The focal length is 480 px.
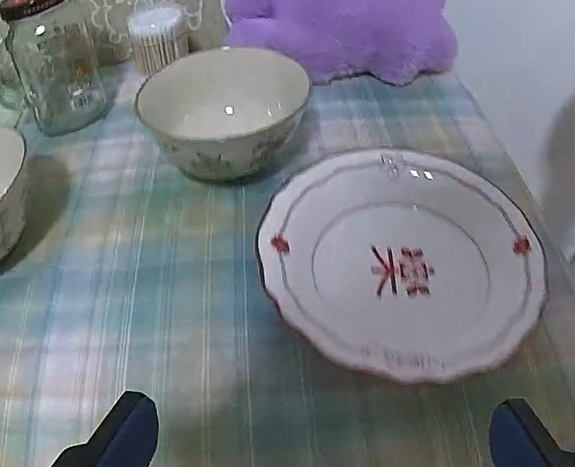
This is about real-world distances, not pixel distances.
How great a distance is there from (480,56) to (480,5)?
74 millimetres

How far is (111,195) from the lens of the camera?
355 mm

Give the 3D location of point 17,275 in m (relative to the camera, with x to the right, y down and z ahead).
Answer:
(-0.198, 0.027, 0.305)

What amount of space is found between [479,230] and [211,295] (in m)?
0.181

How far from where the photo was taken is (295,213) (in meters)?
0.299

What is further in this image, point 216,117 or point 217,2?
point 217,2

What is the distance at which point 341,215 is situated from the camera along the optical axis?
1.051ft

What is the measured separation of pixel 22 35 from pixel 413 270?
1.195 ft

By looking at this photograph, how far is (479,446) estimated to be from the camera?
22.1 cm

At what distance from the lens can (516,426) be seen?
0.092m

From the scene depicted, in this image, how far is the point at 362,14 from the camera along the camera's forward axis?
15.66 inches

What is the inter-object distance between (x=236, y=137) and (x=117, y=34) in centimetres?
30.2

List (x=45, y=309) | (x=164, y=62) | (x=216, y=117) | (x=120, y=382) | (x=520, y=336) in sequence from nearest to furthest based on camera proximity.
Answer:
(x=520, y=336) → (x=120, y=382) → (x=45, y=309) → (x=216, y=117) → (x=164, y=62)

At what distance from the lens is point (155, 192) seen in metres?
0.353

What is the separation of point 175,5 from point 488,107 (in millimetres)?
424

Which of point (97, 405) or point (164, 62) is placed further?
point (164, 62)

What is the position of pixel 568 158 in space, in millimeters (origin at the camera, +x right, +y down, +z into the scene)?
(451, -129, 667)

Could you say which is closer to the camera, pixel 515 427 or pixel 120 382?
pixel 515 427

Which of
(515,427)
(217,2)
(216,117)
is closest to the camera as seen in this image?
(515,427)

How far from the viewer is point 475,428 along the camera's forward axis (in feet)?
0.747

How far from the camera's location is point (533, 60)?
0.535 m

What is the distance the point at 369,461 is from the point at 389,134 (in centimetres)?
26.7

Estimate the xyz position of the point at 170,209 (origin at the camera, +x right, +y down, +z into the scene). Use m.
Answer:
(-0.086, -0.018, 0.341)
